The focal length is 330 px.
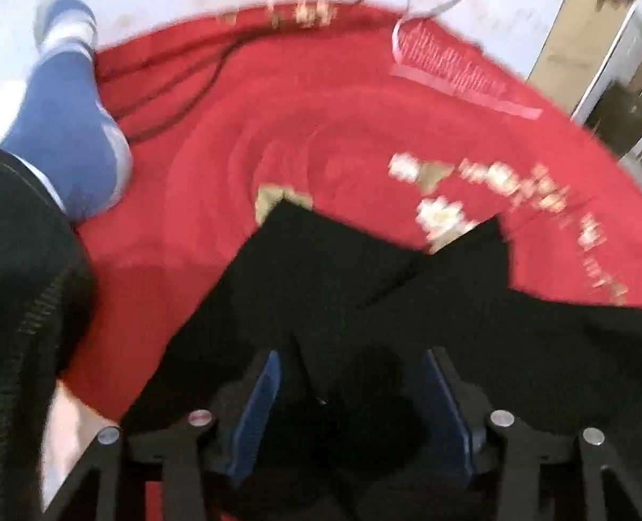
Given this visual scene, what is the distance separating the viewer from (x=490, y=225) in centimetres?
19.1

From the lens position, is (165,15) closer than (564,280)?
No

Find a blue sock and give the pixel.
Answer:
(71, 131)

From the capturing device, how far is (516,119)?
0.280 meters

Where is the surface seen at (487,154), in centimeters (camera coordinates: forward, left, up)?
(23.8, -13.7, 9.0)

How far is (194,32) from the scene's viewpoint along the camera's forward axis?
9.74 inches

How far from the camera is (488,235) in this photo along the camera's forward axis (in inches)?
7.29

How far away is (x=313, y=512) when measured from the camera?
108 millimetres

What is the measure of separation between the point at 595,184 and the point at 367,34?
30.0 cm

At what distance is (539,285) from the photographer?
17.7 centimetres

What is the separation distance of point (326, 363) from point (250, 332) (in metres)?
0.038

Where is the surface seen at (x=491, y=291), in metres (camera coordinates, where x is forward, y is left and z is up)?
(0.167, -0.096, -0.017)

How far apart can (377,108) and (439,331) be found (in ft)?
0.616

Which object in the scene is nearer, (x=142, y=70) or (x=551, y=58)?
(x=142, y=70)

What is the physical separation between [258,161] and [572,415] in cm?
24.9

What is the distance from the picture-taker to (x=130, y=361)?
138 mm

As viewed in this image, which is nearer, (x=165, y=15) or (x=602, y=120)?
(x=165, y=15)

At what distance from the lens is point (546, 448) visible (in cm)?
5.6

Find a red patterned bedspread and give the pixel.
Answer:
(247, 168)
